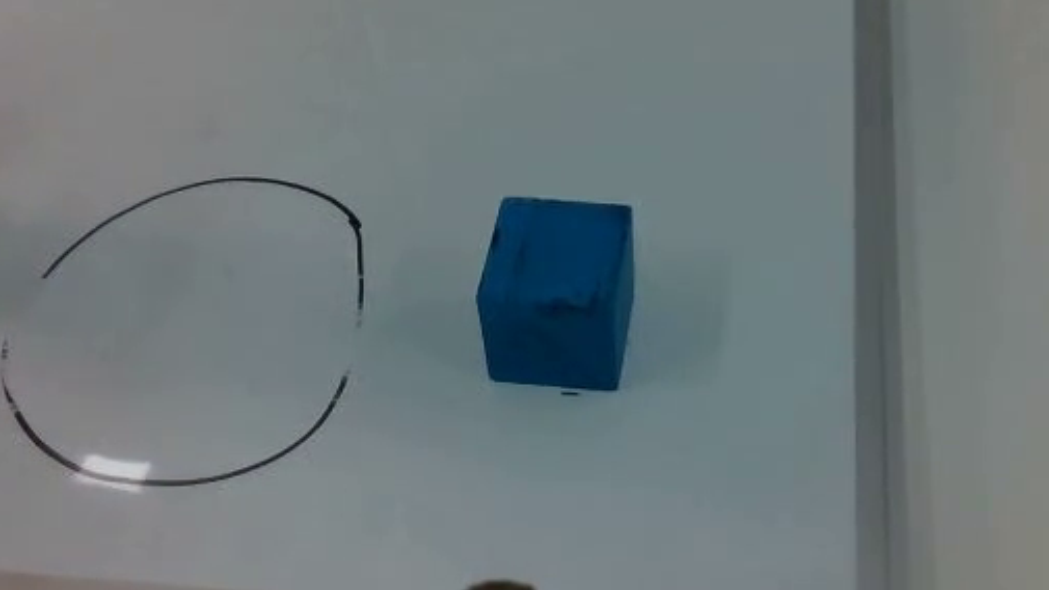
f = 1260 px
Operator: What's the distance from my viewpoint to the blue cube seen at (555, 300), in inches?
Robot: 16.8 inches
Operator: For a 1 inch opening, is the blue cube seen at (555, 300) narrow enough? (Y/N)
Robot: N
